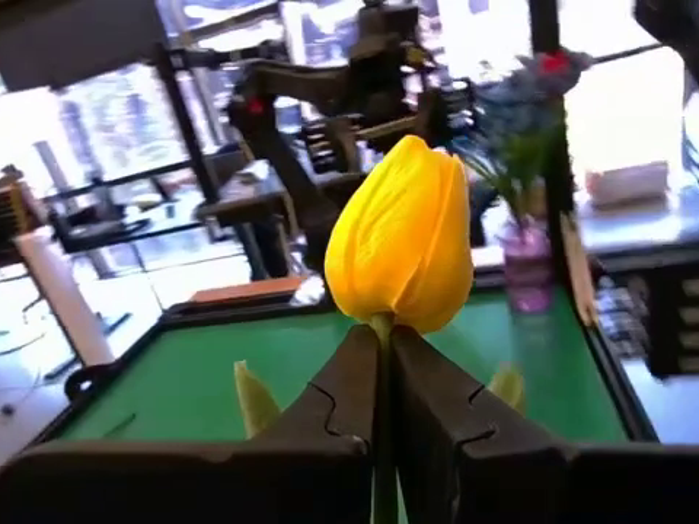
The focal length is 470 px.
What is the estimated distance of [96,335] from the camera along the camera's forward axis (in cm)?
232.9

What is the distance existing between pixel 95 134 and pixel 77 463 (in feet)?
12.67

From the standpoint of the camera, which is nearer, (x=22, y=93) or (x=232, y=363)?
(x=232, y=363)

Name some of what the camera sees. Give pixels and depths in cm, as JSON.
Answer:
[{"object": "bloom", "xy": [401, 240], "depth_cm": 10.5}]

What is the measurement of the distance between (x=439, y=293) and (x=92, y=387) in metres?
0.80

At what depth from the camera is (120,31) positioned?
2995 mm

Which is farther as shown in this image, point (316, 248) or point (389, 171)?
point (316, 248)

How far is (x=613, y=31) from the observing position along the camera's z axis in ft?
8.93

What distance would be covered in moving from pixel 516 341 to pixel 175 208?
2.32 m

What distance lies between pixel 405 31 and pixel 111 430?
643mm

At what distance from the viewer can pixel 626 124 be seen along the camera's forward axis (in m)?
2.87

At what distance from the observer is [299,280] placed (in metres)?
0.96

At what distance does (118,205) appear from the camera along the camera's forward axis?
8.483 ft

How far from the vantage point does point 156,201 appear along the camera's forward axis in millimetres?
2838

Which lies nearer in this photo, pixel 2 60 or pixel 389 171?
pixel 389 171

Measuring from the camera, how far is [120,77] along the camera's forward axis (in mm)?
3141

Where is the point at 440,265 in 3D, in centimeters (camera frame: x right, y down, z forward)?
(2.0, 0.1, 10.5)

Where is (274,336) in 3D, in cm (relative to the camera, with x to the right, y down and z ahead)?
(-12.7, 12.7, 79.6)
